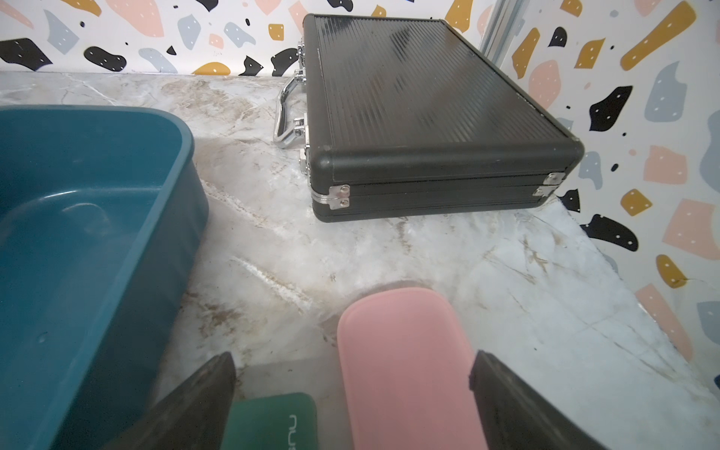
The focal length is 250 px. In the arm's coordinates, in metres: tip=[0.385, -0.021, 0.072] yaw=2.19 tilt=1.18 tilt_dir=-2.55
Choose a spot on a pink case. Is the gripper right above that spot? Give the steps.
Pink case: at (403, 345)
Spot straight below the gripper: (348, 397)
Offset right in the picture ≈ 0.034 m
Offset up in the picture ≈ 0.026 m
Picture right, in the arm's axes = (cos(yaw), sin(yaw)) = (cos(2.19), sin(2.19)) = (-0.580, 0.814)
Picture up, in the arm's axes = (-sin(yaw), cos(yaw)) = (-0.814, -0.580)
Move = offset right × picture right + offset up × picture up = 0.034 × (-0.580, 0.814) + 0.026 × (-0.814, -0.580) = (-0.041, 0.013) m
Goal = tip + move = (0.385, -0.021) + (-0.041, 0.013) = (0.344, -0.008) m
Length of the move = √((-0.041)² + 0.013²) = 0.043 m
Lined up (within 0.02 m)? 0.043 ≥ 0.02, so no
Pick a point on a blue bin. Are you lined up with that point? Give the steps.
Blue bin: at (103, 202)
Spot straight below the gripper: (348, 397)
Offset right in the picture ≈ -0.198 m
Offset up in the picture ≈ 0.118 m
Picture right, in the arm's axes = (cos(yaw), sin(yaw)) = (cos(2.19), sin(2.19)) = (-0.580, 0.814)
Picture up, in the arm's axes = (-sin(yaw), cos(yaw)) = (-0.814, -0.580)
Move = offset right × picture right + offset up × picture up = -0.198 × (-0.580, 0.814) + 0.118 × (-0.814, -0.580) = (0.019, -0.230) m
Goal = tip + move = (0.385, -0.021) + (0.019, -0.230) = (0.404, -0.251) m
Length of the move = √(0.019² + (-0.230)²) = 0.231 m
Lined up (within 0.02 m)? 0.231 ≥ 0.02, so no
